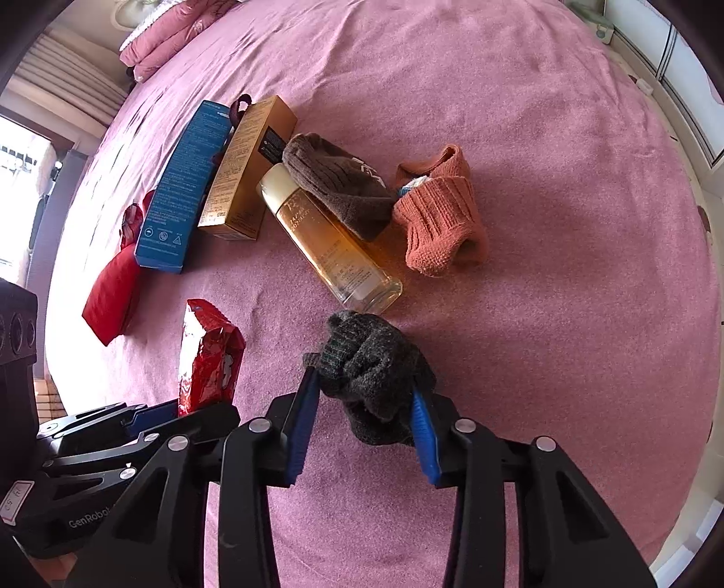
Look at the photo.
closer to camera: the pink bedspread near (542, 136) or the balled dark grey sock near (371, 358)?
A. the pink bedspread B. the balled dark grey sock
B. the balled dark grey sock
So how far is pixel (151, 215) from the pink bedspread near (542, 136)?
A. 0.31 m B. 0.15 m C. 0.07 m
A. 0.31 m
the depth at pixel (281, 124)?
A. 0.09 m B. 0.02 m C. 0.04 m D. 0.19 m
D. 0.19 m
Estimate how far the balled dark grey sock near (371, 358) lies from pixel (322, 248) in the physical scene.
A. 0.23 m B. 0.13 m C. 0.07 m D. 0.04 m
C. 0.07 m
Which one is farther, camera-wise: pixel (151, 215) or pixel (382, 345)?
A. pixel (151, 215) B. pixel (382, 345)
A. pixel (151, 215)
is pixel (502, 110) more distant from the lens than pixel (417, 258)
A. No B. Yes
B. Yes
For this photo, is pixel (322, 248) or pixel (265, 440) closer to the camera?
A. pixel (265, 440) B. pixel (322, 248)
A. pixel (265, 440)
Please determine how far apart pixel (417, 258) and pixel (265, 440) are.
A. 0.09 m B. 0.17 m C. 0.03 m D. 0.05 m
A. 0.09 m
